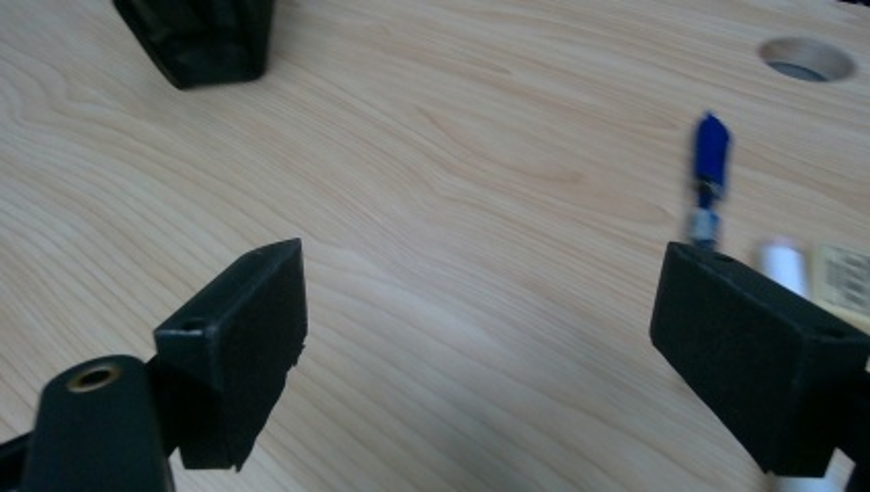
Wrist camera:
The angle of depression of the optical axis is 53°.
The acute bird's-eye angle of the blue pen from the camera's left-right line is 67°.
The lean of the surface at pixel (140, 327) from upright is 90°.
